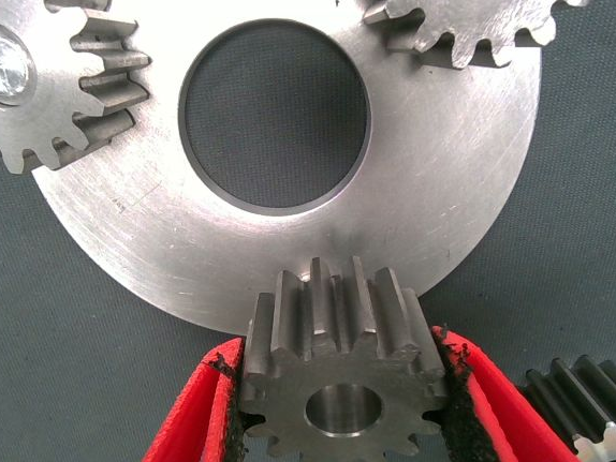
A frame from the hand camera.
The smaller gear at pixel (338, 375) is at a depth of 76 millimeters.
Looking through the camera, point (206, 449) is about 64 millimeters away.
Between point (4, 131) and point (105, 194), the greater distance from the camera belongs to point (105, 194).
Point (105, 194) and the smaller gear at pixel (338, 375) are 82 millimeters apart.
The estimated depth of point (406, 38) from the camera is 82 millimeters.
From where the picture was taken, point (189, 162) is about 112 millimeters away.
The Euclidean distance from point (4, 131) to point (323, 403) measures 86 millimeters.
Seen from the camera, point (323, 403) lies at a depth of 87 millimeters.
